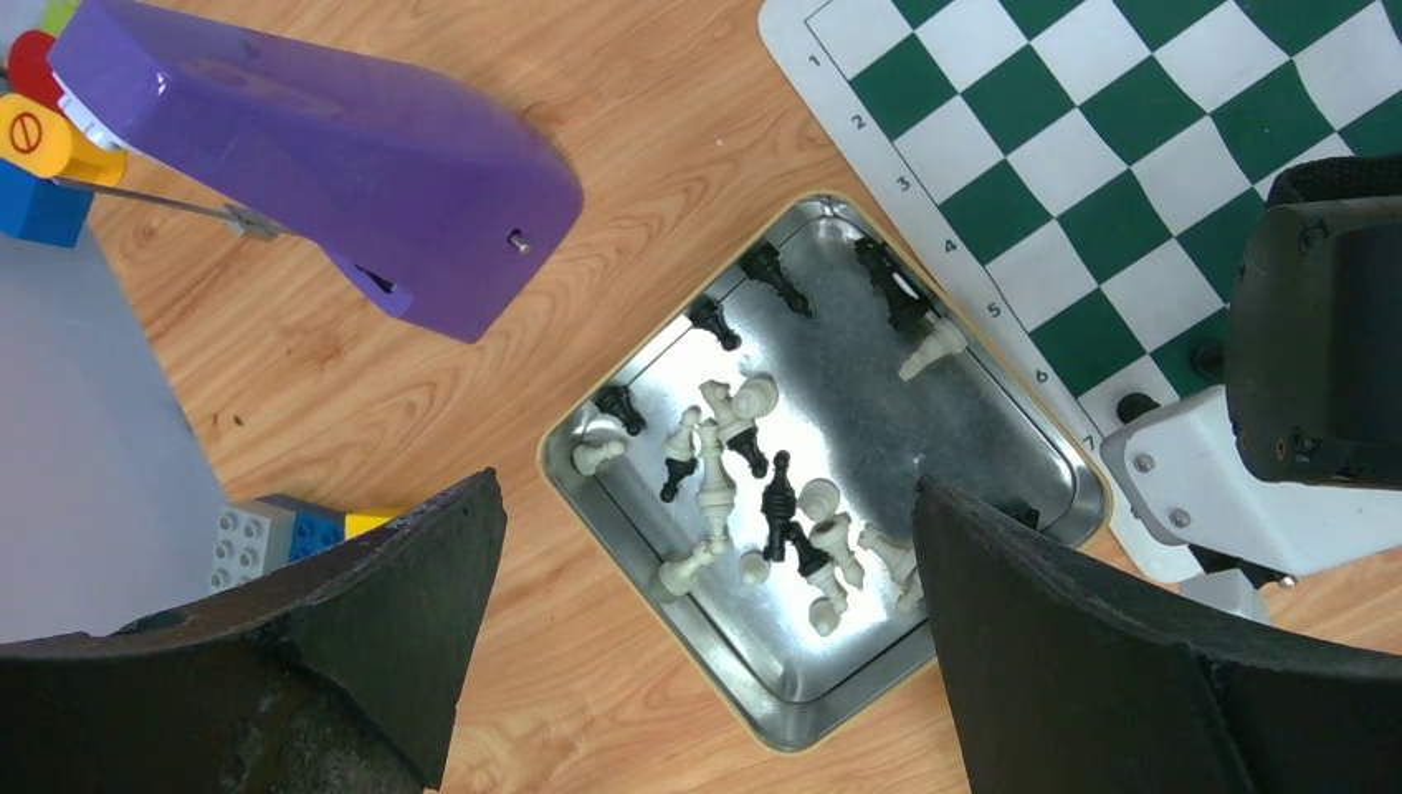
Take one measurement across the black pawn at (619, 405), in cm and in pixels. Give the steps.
Actual span: about 2.9 cm
Edge pixels: (603, 389), (643, 430)
Span in the image = sqrt((643 - 603)^2 + (430 - 389)^2) = 57 px
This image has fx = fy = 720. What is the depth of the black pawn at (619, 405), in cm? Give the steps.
Depth = focal length * actual span / span in the image = 720 * 2.9 / 57 = 36.6 cm
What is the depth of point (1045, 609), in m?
0.09
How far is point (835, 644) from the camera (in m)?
0.35
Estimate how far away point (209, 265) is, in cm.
42.5
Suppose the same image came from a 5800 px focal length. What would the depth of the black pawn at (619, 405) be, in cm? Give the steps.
Depth = focal length * actual span / span in the image = 5800 * 2.9 / 57 = 295.1 cm
